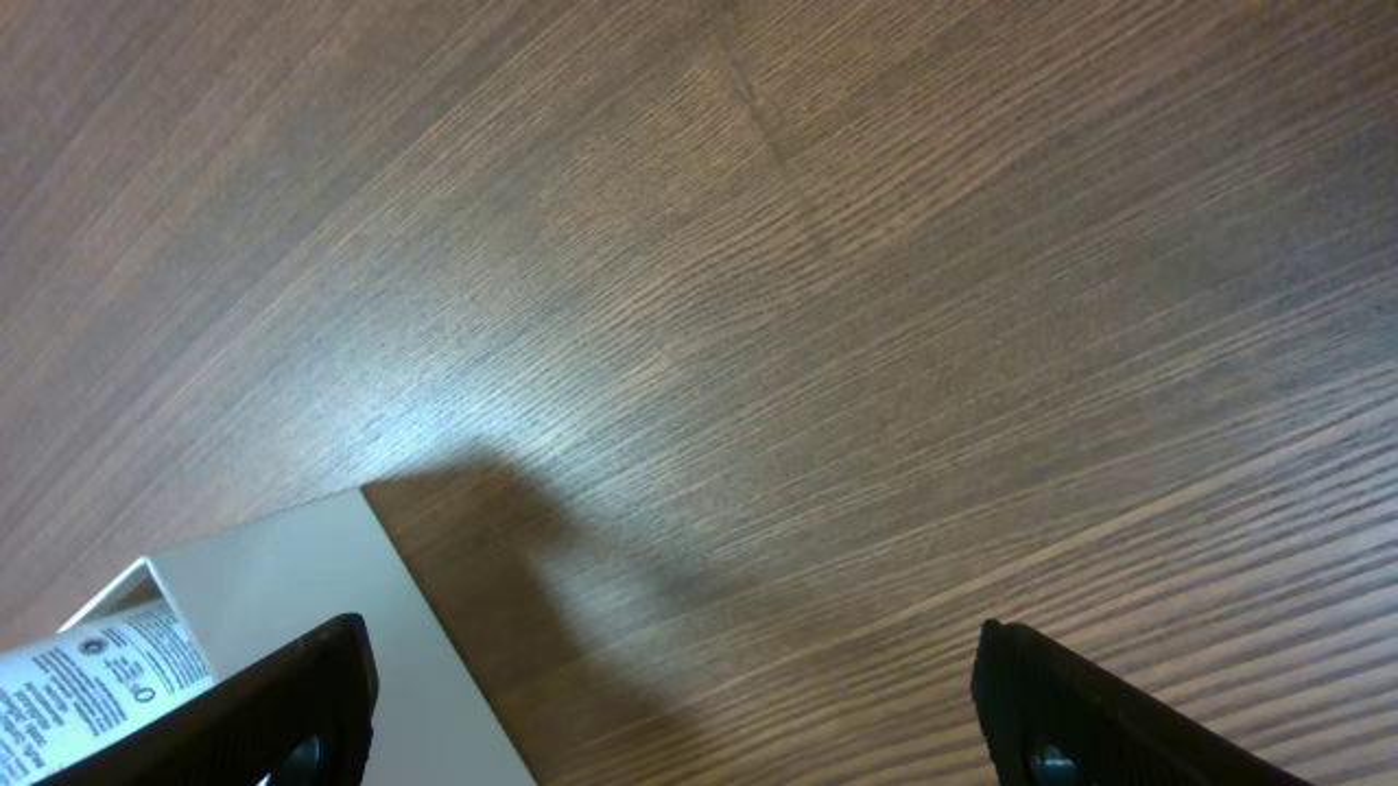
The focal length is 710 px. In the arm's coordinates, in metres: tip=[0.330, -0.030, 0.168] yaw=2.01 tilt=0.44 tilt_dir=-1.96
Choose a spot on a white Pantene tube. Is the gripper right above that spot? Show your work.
White Pantene tube: at (95, 680)
Where the gripper would land: (839, 435)
Gap right in the picture ≈ -0.235 m
Gap up in the picture ≈ -0.082 m
Picture right, in the arm's axes = (cos(yaw), sin(yaw)) = (cos(2.01), sin(2.01)) = (-0.425, 0.905)
Picture up, in the arm's axes = (-sin(yaw), cos(yaw)) = (-0.905, -0.425)
Move = gap right × picture right + gap up × picture up = -0.235 × (-0.425, 0.905) + (-0.082) × (-0.905, -0.425) = (0.174, -0.178) m
Target = tip + move = (0.330, -0.030) + (0.174, -0.178) = (0.504, -0.208) m
Distance to move = √(0.174² + (-0.178)²) = 0.249 m
Lined up (within 0.02 m)? 0.249 ≥ 0.02, so no
